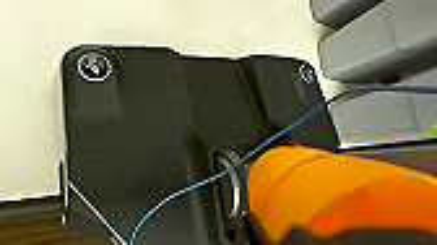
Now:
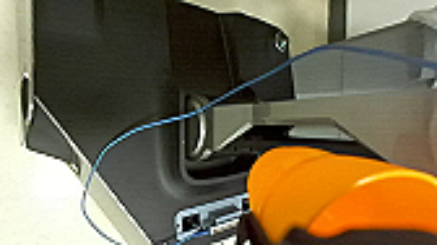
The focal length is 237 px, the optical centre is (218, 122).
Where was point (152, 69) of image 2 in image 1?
[177, 131]
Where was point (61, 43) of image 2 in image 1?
[90, 125]
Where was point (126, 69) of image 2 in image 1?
[151, 136]
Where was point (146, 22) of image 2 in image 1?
[166, 86]
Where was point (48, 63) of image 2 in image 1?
[79, 147]
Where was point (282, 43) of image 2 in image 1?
[308, 73]
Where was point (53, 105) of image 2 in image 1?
[86, 188]
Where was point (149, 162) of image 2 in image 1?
[185, 232]
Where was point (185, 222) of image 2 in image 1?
out of view
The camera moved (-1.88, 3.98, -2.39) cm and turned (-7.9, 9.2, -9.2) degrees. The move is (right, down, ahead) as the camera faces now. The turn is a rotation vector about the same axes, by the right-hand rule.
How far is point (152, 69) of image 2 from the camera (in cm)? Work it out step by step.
Same point in image 1: (177, 131)
Lens distortion: small
With the camera's turn undone = (177, 131) rotated by (7.9, -9.2, 9.2) degrees = (138, 88)
Parallax in y = 88 - 69 = 19 px
Pixels from centre = 88 - 122 = -34 px
Depth = (focal length * move down - pixels from centre * move ahead) / parallax = (237 * 3.98 - (-34) * (-2.39)) / 19 = (943.26 - 81.26) / 19 = 862 / 19 = 45.4 cm
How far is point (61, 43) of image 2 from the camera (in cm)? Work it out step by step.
Same point in image 1: (90, 125)
Lens distortion: small
With the camera's turn undone = (90, 125) rotated by (7.9, -9.2, 9.2) degrees = (37, 64)
Parallax in x = 37 - 61 = -24 px
Pixels from centre = 37 - 218 = -181 px
Depth = (focal length * move right - pixels from centre * move ahead) / parallax = (237 * (-1.88) - (-181) * (-2.39)) / (-24) = (-445.56 - 432.59) / (-24) = -878.15 / (-24) = 36.6 cm
